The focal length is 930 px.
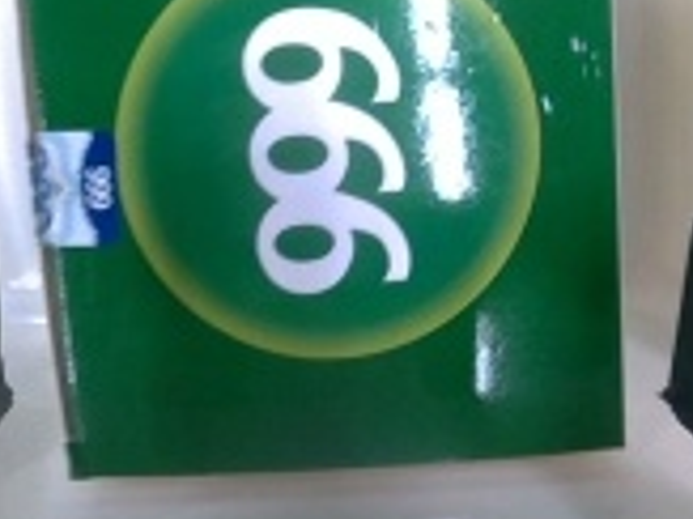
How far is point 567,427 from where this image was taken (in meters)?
0.124

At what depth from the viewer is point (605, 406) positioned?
12.3 cm

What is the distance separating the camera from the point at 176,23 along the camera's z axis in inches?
4.40

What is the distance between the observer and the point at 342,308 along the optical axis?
0.120 metres

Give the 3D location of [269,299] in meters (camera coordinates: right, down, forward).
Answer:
(-0.010, 0.005, 0.119)

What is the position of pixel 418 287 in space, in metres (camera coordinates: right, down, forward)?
(0.009, 0.003, 0.119)

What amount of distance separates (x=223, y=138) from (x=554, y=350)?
5.0cm

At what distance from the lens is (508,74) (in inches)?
4.51

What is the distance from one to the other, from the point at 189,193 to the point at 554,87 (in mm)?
47

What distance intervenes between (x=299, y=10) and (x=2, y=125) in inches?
4.05

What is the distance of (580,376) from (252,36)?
60mm

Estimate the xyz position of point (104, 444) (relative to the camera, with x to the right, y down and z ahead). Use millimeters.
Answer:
(-33, 25, 124)

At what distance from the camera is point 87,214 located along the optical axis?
0.117 meters

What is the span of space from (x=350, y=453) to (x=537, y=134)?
0.156 feet

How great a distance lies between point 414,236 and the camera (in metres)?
0.118

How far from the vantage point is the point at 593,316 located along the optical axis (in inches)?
4.78

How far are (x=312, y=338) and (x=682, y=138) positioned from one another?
10.6 centimetres

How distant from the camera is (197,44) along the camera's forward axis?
11.2cm
